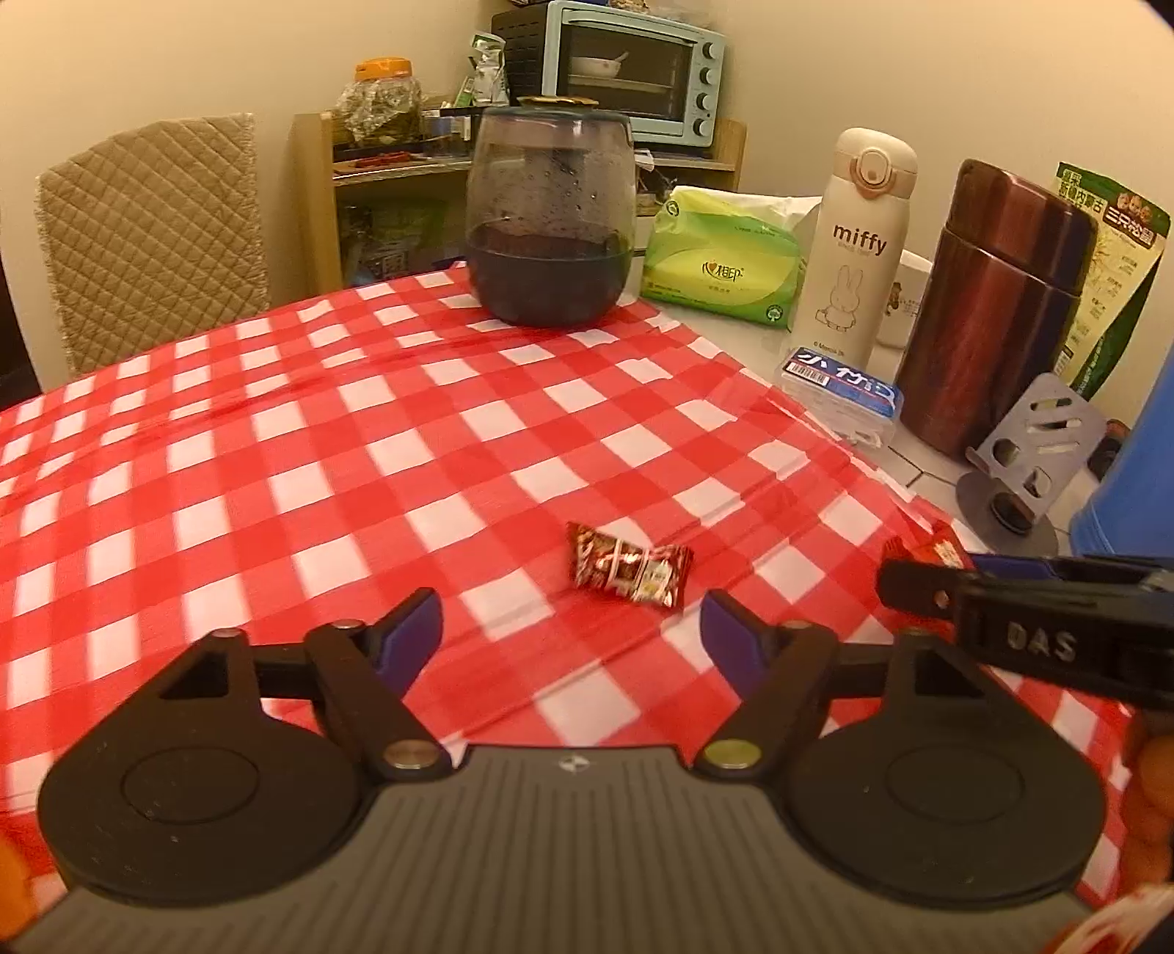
If a spotlight sweeping sideways lit the thermos at (990, 307) first and then the jar at (549, 219), which way was it moving, right or left?
(1) left (2) right

(1) left

Of the two ends of the x-interval covering the jar at (549, 219) and the thermos at (990, 307), which, left or right, is set by the thermos at (990, 307)?
(1) right (2) left

(1) right

To stretch a string straight from the camera to one object, which needs the shorter string, the jar at (549, 219) or the small twist-wrapped candy at (629, 564)?
(1) the jar (2) the small twist-wrapped candy

(2) the small twist-wrapped candy

